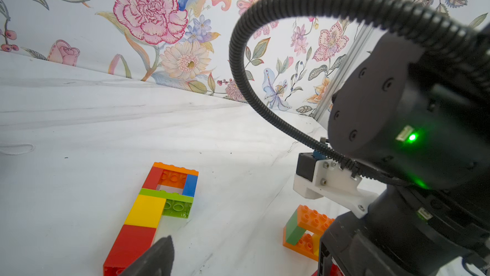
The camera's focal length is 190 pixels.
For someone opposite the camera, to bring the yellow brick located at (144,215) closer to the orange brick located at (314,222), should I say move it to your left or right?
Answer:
left
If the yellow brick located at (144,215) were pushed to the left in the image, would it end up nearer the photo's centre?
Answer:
no
